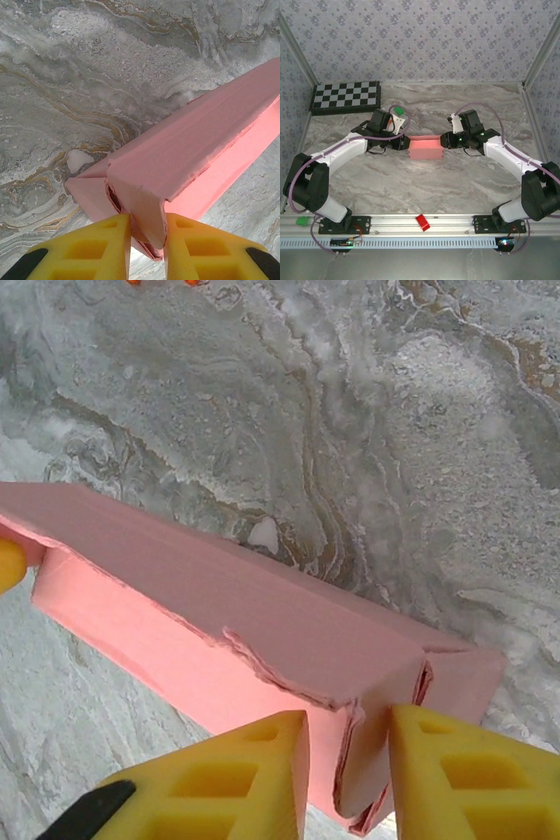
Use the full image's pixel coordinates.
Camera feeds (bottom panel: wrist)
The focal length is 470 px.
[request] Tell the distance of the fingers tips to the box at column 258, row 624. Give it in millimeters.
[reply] About 29 millimeters
